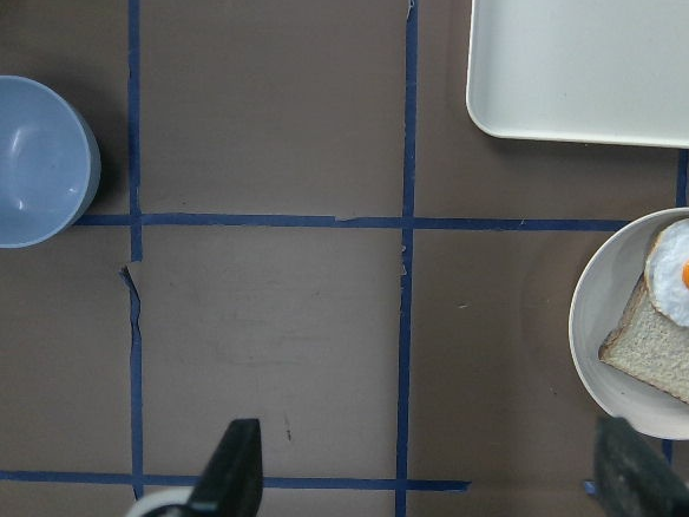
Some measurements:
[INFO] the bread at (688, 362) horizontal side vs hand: right
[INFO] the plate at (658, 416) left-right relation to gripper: right
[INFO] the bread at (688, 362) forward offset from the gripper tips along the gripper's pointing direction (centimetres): 30.3
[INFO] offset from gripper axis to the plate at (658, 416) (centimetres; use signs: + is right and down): (22.8, 13.5)
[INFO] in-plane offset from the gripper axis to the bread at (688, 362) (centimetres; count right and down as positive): (24.9, 8.6)
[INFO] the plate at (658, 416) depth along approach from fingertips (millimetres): 305
